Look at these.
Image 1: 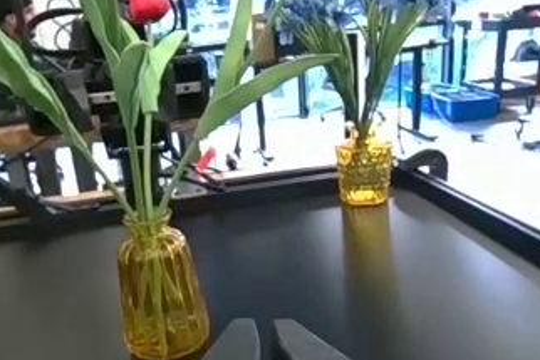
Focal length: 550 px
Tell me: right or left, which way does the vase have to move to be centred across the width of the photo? right
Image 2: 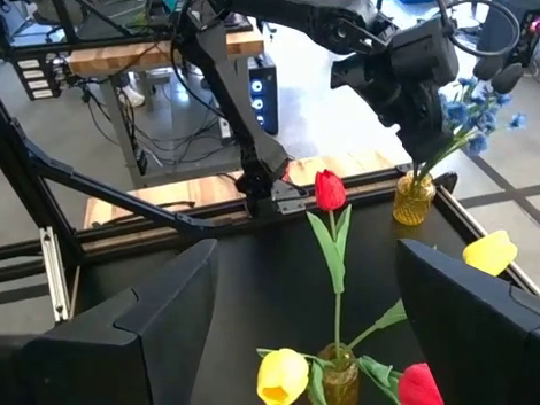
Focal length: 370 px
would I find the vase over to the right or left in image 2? right
